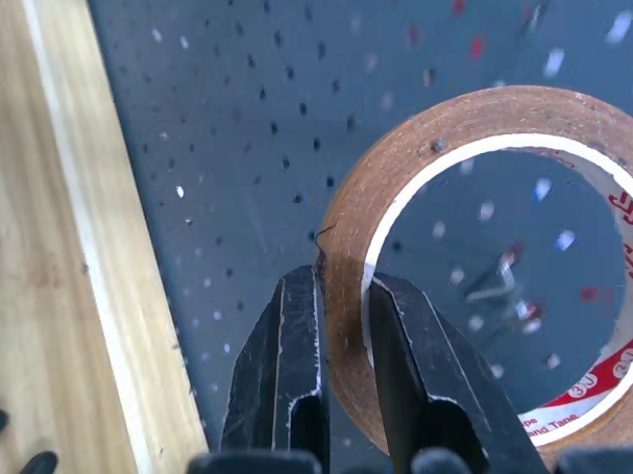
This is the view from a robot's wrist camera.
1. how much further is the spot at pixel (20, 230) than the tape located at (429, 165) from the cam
Around 0.155 m.
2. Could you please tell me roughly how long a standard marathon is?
About 42 kilometres.
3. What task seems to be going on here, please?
The gripper seems to be picking up or placing a round item.
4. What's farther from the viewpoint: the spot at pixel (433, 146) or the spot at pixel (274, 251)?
The spot at pixel (274, 251).
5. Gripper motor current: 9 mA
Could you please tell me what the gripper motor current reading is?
The gripper motor current is 9 mA.
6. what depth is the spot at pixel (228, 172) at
Around 0.276 m.
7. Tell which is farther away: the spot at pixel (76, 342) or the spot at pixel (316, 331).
The spot at pixel (76, 342).
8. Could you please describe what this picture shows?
A dark gripper has its two fingers around the edge of a roll of brown tape, above a dark speckled surface with a strip of light wood on the left.
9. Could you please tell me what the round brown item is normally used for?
Sealing boxes and packages.
